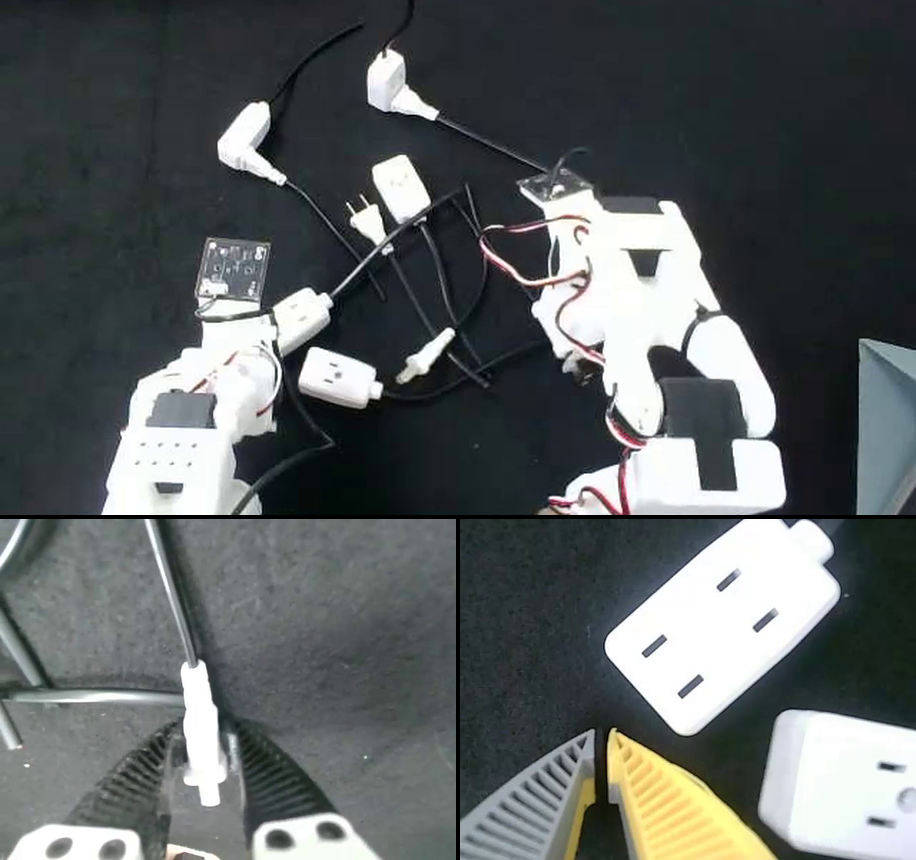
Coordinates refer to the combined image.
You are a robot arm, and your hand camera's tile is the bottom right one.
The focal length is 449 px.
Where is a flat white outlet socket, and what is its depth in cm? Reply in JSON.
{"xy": [722, 631], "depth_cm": 9.7}
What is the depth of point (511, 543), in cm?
12.0
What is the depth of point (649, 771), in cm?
10.6
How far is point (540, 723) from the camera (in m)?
0.121
